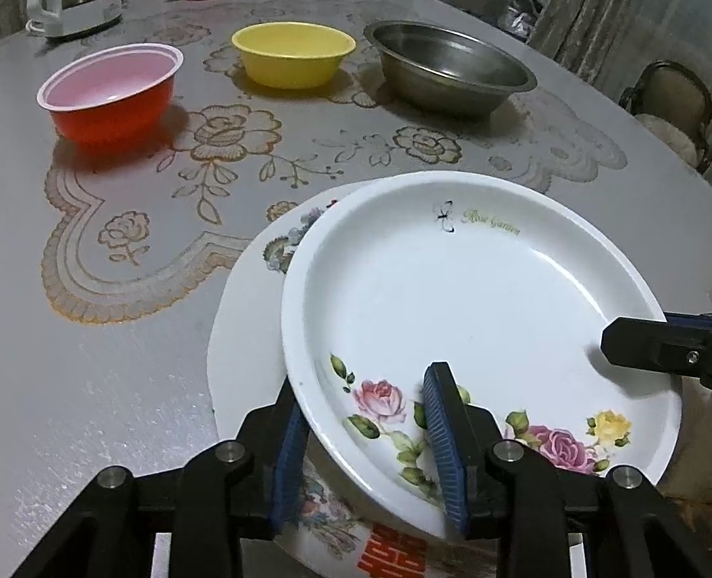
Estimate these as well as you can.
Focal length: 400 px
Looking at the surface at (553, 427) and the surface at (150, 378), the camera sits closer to the surface at (553, 427).
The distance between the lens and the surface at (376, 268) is 153 millimetres.
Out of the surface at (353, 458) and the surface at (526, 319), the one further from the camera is the surface at (526, 319).
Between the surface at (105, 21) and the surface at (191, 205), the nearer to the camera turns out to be the surface at (191, 205).
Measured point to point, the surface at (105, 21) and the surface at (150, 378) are 562 millimetres apart.
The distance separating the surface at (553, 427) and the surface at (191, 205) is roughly 219 millimetres.
